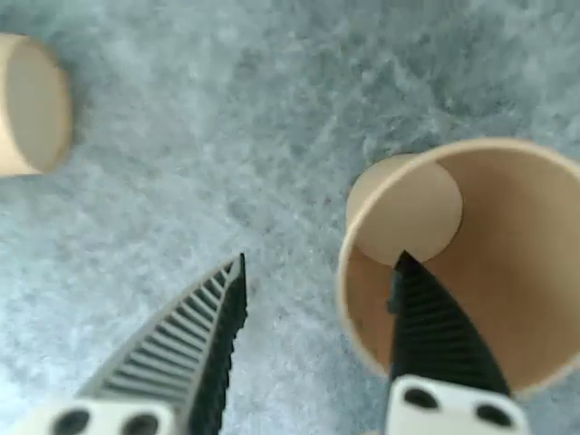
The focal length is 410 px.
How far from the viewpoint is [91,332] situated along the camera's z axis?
20.7cm

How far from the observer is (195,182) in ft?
0.600

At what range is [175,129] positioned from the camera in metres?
0.178

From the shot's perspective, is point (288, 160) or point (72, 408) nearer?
point (72, 408)

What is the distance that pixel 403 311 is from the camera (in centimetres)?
10.2

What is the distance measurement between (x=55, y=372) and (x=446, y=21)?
0.244 meters

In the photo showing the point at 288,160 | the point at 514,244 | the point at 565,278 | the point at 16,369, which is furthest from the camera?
the point at 16,369

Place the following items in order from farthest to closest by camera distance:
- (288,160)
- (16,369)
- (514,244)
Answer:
1. (16,369)
2. (288,160)
3. (514,244)

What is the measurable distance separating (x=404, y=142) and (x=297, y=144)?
0.044 m

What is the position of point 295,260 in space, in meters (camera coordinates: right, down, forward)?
(0.007, 0.022, 0.189)

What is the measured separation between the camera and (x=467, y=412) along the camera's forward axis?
0.232 feet

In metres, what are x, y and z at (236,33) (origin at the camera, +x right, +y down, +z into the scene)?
(-0.018, -0.073, 0.167)

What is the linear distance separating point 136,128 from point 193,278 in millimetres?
73

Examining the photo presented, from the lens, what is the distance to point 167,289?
0.198 meters

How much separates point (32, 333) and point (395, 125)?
202mm

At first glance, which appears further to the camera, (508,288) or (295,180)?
(295,180)

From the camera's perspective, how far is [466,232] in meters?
0.176

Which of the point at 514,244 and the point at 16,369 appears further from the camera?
the point at 16,369

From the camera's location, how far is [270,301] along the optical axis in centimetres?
19.4

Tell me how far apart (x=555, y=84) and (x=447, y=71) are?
4.4 cm

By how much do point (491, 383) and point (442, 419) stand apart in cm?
1.7

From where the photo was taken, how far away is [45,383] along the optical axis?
0.216 metres

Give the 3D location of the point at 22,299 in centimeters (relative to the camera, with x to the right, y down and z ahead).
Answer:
(-12.8, 4.2, 20.5)
